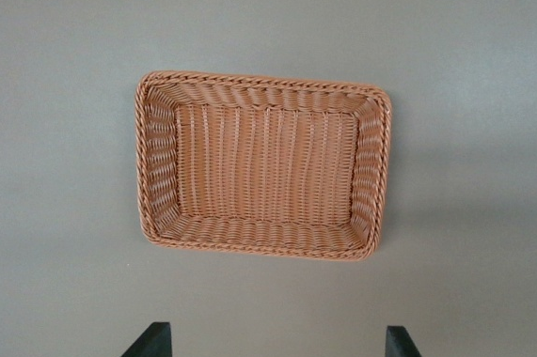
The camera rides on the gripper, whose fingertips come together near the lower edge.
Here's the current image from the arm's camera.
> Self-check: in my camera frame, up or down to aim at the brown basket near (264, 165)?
Up
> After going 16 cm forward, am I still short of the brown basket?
Yes
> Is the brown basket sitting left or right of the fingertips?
Left
